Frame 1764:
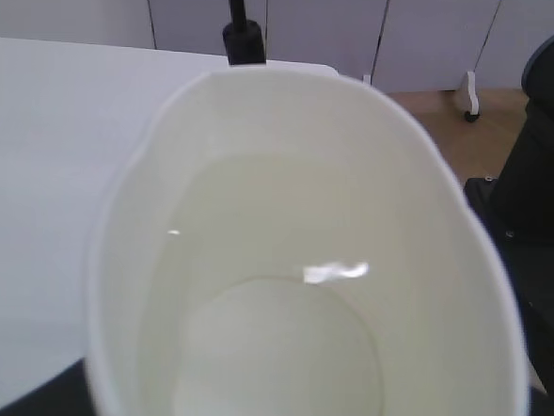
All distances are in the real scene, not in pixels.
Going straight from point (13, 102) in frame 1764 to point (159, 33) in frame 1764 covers 1.108 m.
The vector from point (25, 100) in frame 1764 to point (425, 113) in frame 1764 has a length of 1.810 m.
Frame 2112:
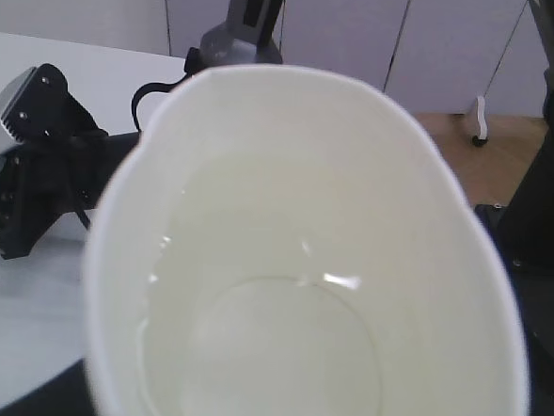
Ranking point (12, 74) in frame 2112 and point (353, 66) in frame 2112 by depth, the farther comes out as point (353, 66) in frame 2112.
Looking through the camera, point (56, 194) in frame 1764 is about 0.454 m away.
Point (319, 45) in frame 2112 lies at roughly 1.736 m from the camera.
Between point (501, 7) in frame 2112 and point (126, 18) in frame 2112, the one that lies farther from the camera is point (501, 7) in frame 2112.
